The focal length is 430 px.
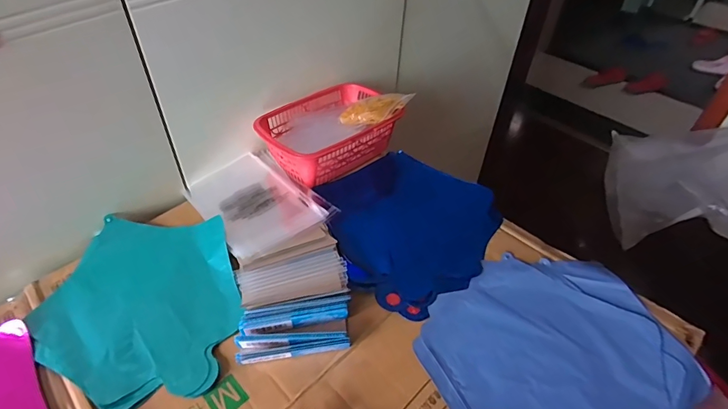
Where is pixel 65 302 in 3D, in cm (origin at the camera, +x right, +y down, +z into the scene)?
(-35.4, 11.6, 47.7)

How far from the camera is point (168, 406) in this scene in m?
0.404

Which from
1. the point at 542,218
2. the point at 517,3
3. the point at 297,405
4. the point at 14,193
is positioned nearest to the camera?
the point at 297,405

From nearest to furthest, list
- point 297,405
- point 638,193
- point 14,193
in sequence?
point 297,405 → point 14,193 → point 638,193

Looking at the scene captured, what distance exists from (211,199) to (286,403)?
314mm

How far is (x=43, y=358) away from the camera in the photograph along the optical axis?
42.6 cm

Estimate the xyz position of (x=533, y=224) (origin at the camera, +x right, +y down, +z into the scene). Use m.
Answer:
(0.889, 0.104, 2.356)

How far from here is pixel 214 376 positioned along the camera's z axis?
427 millimetres

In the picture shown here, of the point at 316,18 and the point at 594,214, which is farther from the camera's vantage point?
the point at 594,214

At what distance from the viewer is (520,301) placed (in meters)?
0.517

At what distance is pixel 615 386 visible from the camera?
46.1 centimetres

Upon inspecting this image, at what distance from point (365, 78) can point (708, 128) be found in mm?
1960

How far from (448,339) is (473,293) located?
0.071m

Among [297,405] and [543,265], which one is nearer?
[297,405]

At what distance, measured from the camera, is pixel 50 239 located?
55.7 cm

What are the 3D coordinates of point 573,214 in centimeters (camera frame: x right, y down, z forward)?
(98.6, 4.5, 213.0)

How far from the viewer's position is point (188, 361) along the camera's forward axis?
17.11 inches

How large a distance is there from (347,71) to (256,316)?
1.856ft

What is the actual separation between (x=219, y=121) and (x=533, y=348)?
59.5 centimetres

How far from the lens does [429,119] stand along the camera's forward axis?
1653 mm

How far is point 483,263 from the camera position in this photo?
1.818 feet

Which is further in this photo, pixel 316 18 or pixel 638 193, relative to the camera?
pixel 638 193

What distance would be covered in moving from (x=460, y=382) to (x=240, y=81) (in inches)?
23.45
